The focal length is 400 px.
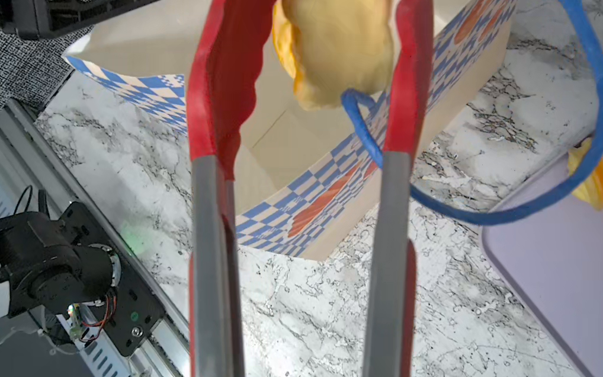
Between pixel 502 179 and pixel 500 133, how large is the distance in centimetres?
4.7

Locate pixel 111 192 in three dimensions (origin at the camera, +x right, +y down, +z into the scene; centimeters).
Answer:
(-25.8, 0.5, 53.9)

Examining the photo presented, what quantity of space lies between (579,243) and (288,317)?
29.8 cm

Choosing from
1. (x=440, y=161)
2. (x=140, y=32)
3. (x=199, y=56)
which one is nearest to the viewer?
(x=199, y=56)

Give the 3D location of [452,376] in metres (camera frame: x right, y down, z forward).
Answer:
(0.147, 0.170, 0.386)

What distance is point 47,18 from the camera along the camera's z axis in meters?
0.184

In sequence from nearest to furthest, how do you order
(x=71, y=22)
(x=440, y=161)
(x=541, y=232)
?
(x=71, y=22) → (x=541, y=232) → (x=440, y=161)

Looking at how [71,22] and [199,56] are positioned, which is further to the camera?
[71,22]

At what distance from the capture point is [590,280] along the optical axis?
1.212 ft

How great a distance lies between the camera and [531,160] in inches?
15.96

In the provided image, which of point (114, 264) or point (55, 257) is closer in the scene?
point (55, 257)

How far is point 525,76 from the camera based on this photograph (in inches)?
16.70

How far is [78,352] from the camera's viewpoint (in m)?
0.499

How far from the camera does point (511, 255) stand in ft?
1.282

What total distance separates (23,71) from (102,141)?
19.2 cm

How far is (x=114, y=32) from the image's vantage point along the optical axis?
0.214 m

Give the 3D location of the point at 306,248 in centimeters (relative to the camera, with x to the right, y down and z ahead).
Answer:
(0.4, 5.1, 36.8)

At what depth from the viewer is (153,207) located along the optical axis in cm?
51.6

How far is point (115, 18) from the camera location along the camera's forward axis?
21.1 centimetres

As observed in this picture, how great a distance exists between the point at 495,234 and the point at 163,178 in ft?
1.310

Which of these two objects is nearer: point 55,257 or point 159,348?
point 55,257

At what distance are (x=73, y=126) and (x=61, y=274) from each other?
26.0 cm

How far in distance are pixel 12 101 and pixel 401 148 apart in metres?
0.729
